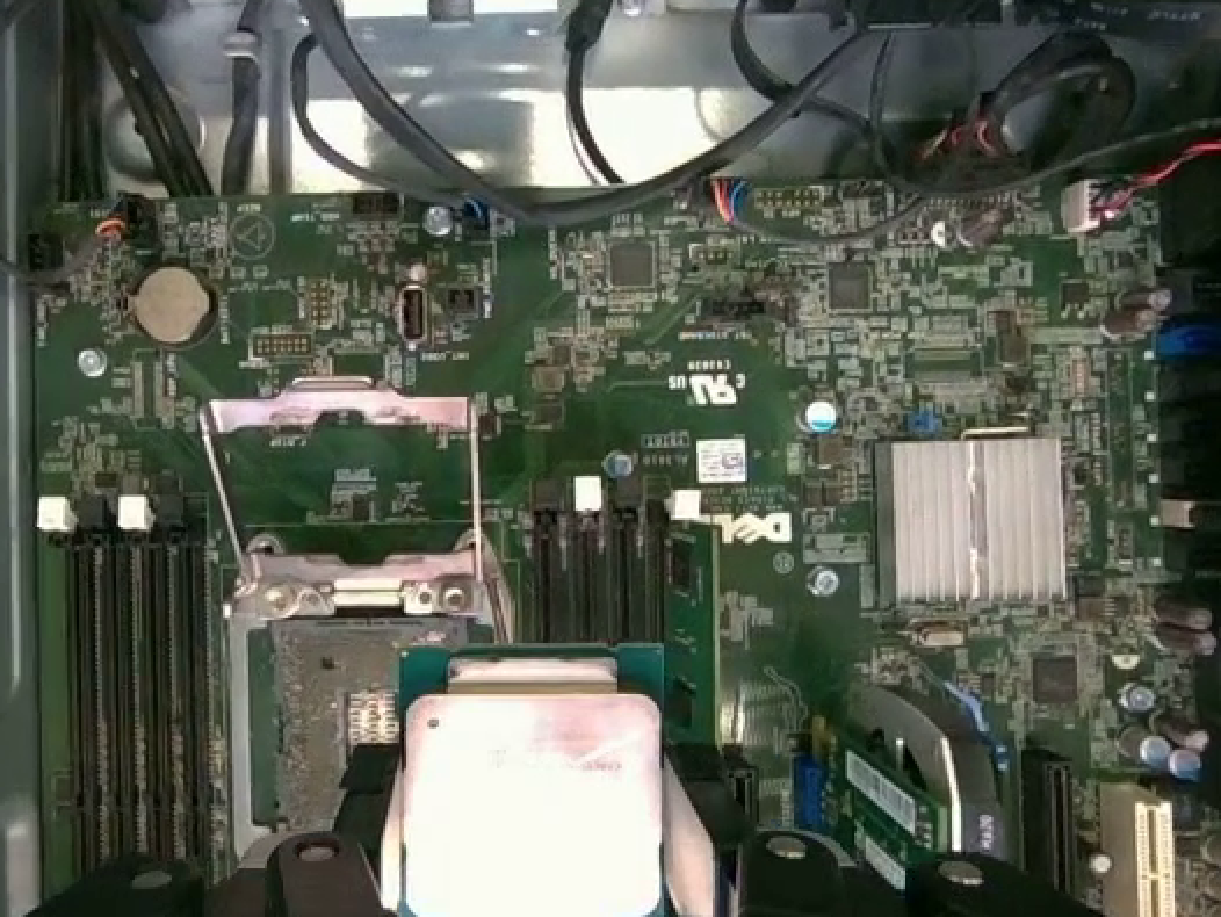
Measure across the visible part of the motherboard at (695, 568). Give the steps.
Real size ≈ 30.1 cm
Edges: (38, 568), (1166, 568)
Size in the image = 1166 − 38 = 1128 px
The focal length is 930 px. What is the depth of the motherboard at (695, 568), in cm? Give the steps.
Depth = focal length × real size ÷ size in the image = 930 × 30.1 ÷ 1128 = 24.8 cm
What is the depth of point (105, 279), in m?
0.249
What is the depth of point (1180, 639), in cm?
23.8
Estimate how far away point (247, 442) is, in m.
0.247
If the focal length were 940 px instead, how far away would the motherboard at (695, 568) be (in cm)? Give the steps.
Depth = focal length × real size ÷ size in the image = 940 × 30.1 ÷ 1128 = 25.1 cm
